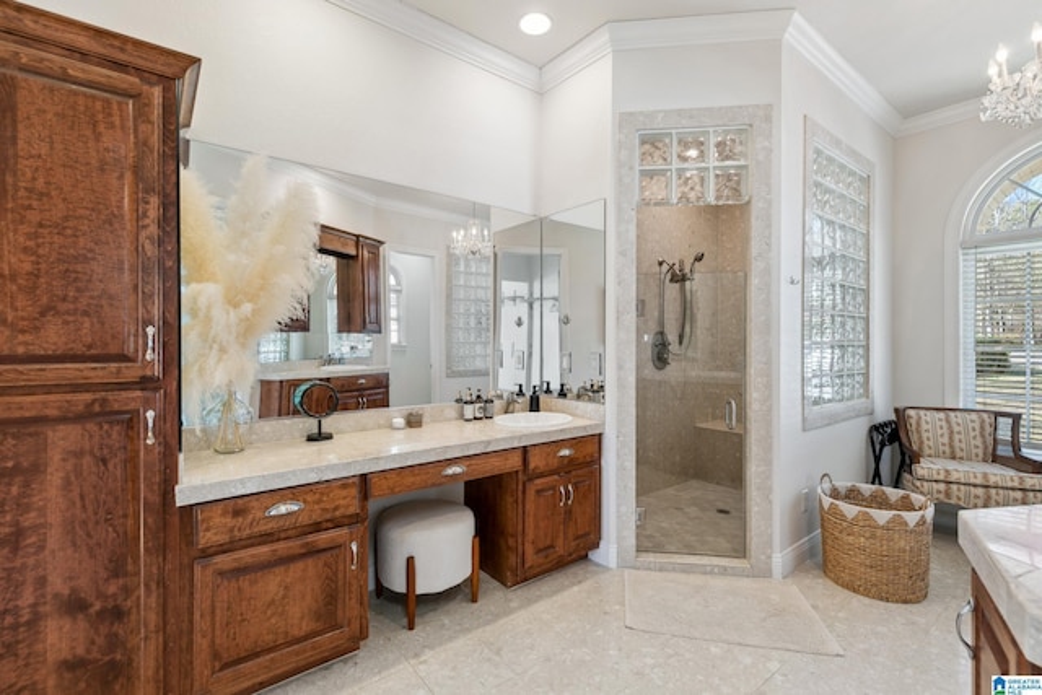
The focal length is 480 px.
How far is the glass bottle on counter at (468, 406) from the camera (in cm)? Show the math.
Edges: (467, 388), (468, 421)
Actual size ≈ 20.2 cm
Size in pixels = √((468 - 467)² + (421 - 388)²) = 33 px
Distance = focal length × actual size / size in pixels = 480 × 20.2 / 33 = 293.8 cm
